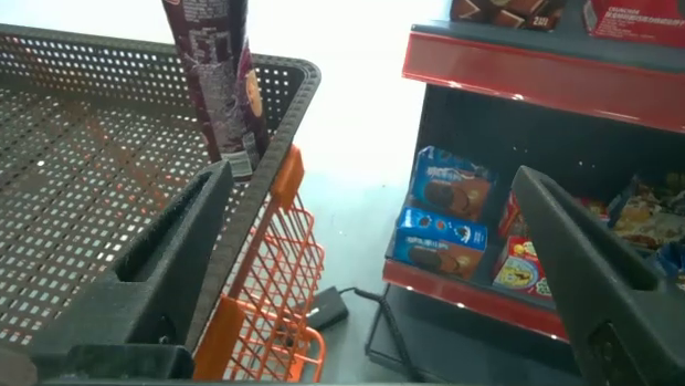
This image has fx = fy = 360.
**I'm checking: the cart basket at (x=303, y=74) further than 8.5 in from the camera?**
yes

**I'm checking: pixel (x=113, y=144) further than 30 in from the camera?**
no

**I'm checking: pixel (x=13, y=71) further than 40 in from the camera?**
no

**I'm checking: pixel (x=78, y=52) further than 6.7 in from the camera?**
yes

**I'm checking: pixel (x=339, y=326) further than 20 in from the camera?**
yes

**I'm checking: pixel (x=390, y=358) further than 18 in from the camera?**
yes

